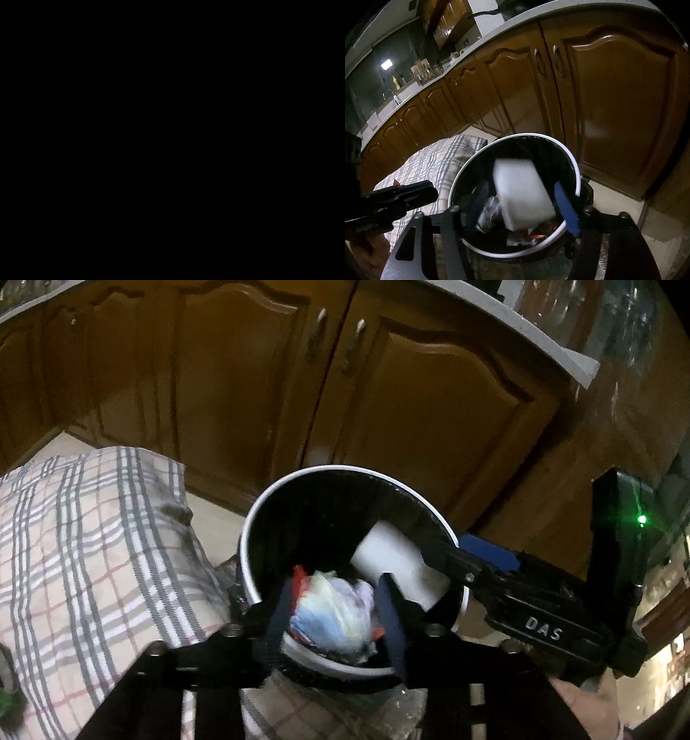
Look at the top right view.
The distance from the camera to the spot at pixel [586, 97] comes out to thirty-six centimetres.
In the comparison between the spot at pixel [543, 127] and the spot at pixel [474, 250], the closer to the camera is the spot at pixel [474, 250].
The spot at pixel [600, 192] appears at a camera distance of fifty-five centimetres.
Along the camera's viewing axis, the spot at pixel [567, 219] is eight centimetres out.
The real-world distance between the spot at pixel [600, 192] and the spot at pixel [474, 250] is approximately sixty-three centimetres.
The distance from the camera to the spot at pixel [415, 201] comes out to nine centimetres.
